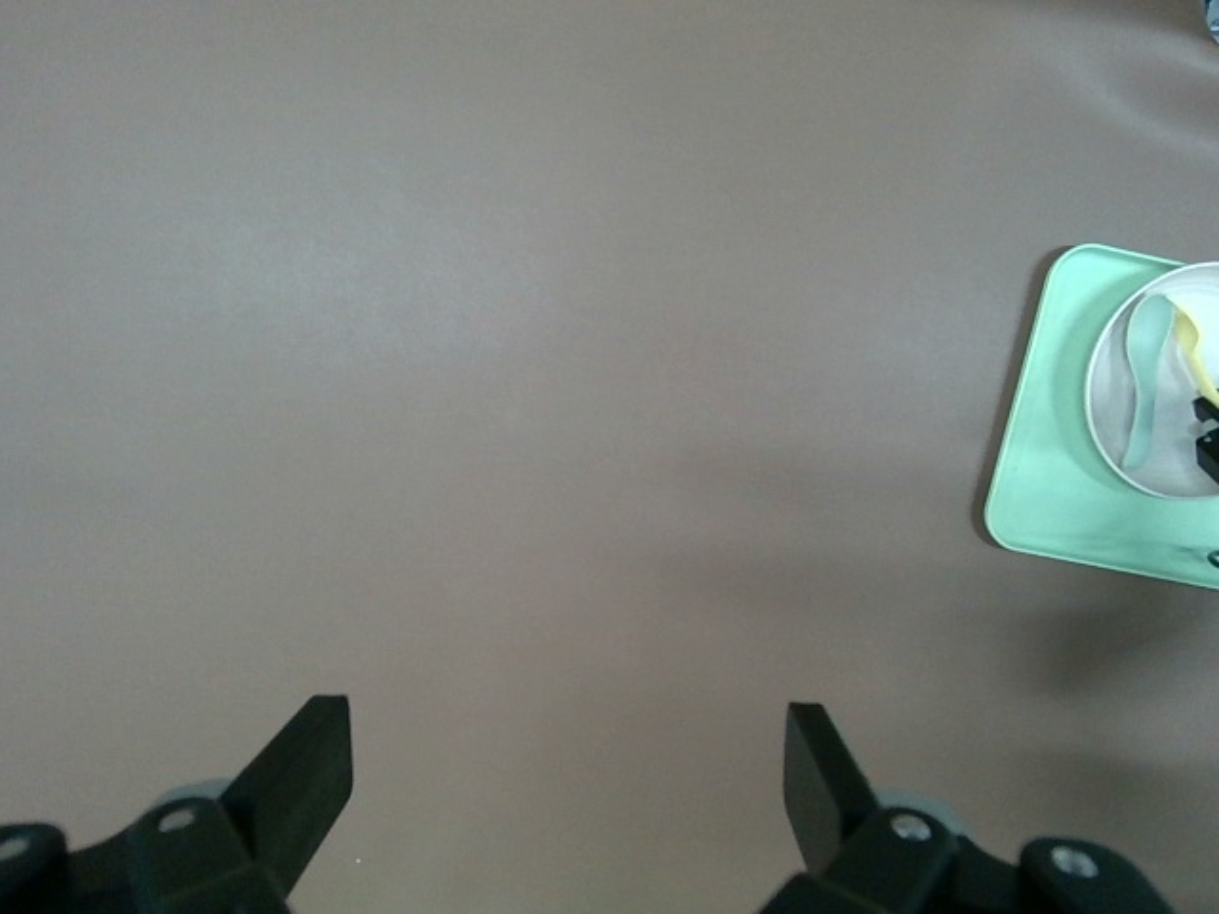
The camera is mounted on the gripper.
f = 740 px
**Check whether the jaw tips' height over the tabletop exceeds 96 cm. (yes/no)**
No.

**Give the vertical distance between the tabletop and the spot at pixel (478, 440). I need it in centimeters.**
0.0

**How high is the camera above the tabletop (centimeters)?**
62.3

